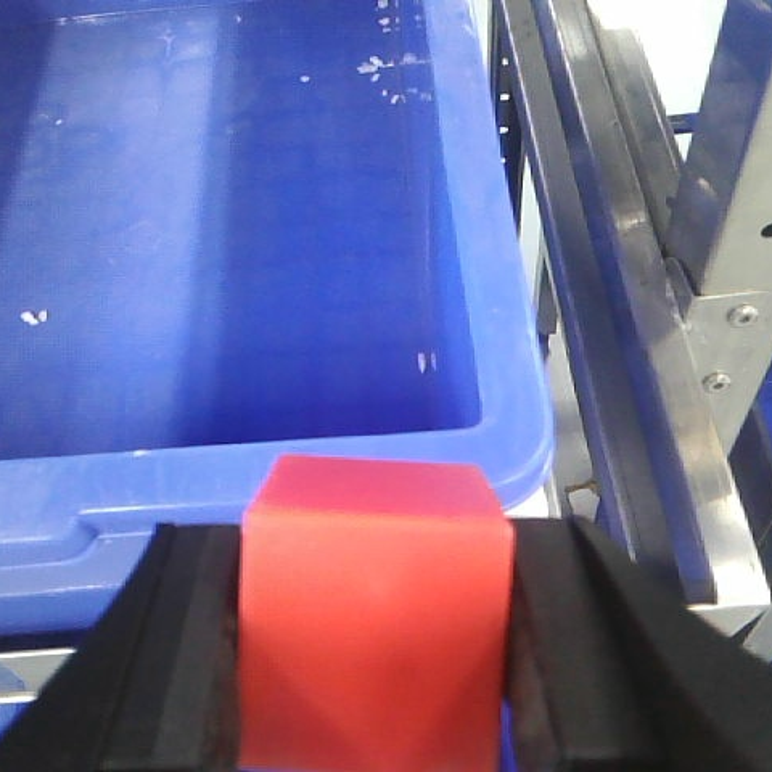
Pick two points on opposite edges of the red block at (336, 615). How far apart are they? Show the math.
Real span ≈ 3.2 cm
Edges: (239, 612), (507, 621)
Span in the image = √((507 - 239)² + (621 - 612)²) = 268 px
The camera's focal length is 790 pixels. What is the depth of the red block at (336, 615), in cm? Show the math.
Distance from the camera = focal length · real span / span in the image = 790 · 3.2 / 268 = 9.4 cm
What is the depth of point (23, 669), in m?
0.341
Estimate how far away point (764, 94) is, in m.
0.290
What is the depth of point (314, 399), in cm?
39.6
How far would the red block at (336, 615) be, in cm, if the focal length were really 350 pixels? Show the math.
Distance from the camera = focal length · real span / span in the image = 350 · 3.2 / 268 = 4.2 cm
